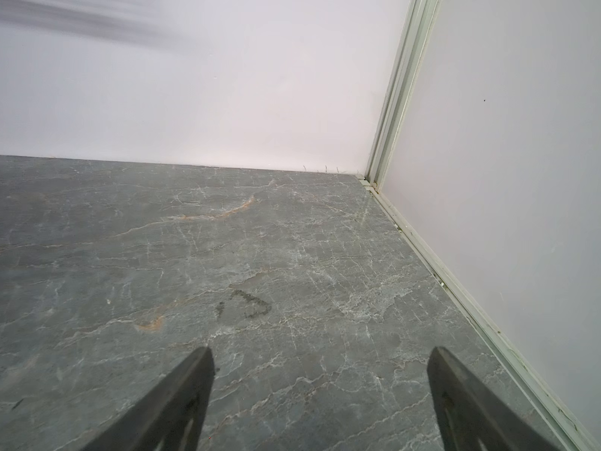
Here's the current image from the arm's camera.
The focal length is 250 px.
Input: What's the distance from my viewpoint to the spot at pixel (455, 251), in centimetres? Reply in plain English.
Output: The spot at pixel (455, 251) lies at roughly 34.9 cm from the camera.
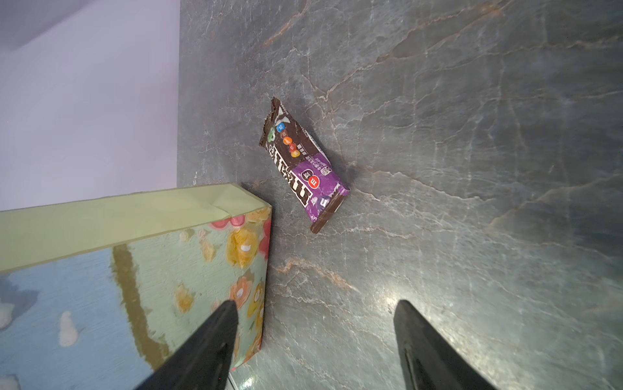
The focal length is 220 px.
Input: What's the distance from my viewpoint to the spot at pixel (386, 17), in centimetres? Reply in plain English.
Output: The spot at pixel (386, 17) lies at roughly 16.4 cm from the camera.
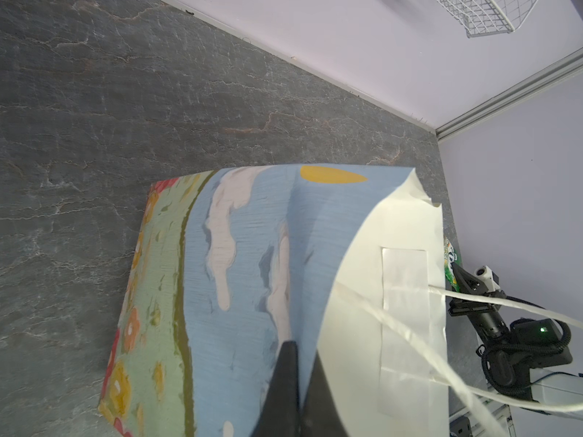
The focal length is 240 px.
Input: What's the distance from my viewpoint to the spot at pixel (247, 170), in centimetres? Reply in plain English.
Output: The spot at pixel (247, 170) lies at roughly 13.5 cm from the camera.
